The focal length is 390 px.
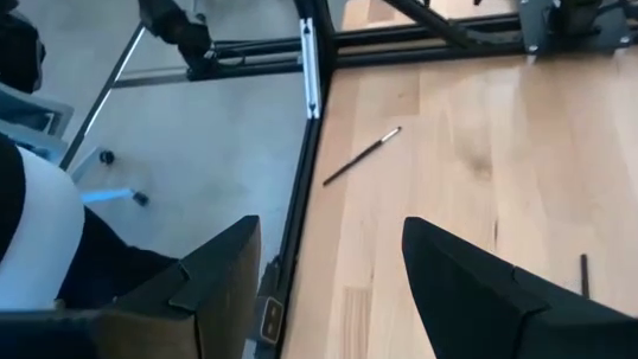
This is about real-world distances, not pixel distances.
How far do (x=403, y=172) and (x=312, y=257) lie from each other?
16.8cm

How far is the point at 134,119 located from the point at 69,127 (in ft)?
1.493

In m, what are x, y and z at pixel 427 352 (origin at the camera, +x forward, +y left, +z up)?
(0.412, -0.113, -0.180)

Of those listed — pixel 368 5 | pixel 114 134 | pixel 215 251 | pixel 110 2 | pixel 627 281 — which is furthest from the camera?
pixel 110 2

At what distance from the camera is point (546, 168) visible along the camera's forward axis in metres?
0.483

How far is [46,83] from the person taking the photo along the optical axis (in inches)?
96.50

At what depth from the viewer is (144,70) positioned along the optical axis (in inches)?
88.55

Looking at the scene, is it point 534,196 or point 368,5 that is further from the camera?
point 368,5

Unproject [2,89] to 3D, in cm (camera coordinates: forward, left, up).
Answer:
(118.6, 103.4, 29.4)

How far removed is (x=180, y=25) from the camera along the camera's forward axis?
63.3 cm

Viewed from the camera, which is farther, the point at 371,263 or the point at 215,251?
the point at 371,263

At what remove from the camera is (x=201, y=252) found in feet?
0.262

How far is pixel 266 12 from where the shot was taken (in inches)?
88.30

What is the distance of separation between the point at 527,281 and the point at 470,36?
0.595 metres

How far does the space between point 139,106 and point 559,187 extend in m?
2.104

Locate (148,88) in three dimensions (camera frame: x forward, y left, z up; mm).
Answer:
(2143, 979, 525)

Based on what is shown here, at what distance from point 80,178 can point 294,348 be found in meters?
1.826

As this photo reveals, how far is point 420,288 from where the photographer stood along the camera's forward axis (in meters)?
0.096

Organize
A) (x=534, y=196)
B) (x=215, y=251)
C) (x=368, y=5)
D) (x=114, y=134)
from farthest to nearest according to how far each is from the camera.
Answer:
(x=114, y=134) → (x=368, y=5) → (x=534, y=196) → (x=215, y=251)

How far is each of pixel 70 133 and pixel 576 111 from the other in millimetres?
2372

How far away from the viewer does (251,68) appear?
690mm

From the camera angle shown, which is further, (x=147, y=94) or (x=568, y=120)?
(x=147, y=94)

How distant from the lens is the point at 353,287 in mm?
464
